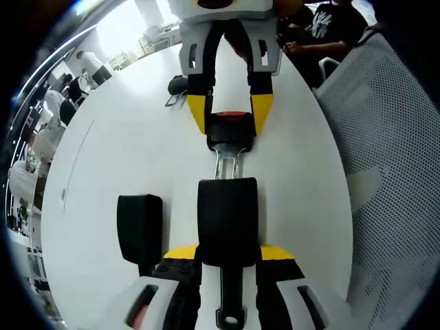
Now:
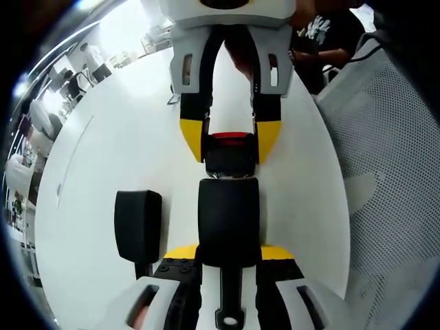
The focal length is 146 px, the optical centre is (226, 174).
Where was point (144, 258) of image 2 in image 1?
[146, 259]
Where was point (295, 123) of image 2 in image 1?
[294, 119]
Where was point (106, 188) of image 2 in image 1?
[108, 192]
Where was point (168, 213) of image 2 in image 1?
[168, 216]
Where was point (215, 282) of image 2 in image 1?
[215, 281]
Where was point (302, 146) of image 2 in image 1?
[302, 143]
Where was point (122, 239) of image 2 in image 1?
[124, 242]
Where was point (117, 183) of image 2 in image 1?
[118, 187]
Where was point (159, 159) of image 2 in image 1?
[158, 162]
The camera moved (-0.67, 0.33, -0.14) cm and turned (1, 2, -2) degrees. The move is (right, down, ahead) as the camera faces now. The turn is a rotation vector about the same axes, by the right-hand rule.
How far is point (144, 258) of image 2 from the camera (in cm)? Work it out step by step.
Match in image 1: (146, 259)
Lens distortion: too large to triangulate
Depth: about 10.4 cm
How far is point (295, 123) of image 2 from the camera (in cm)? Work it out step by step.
Match in image 1: (294, 119)
Lens distortion: too large to triangulate
Depth: about 17.2 cm
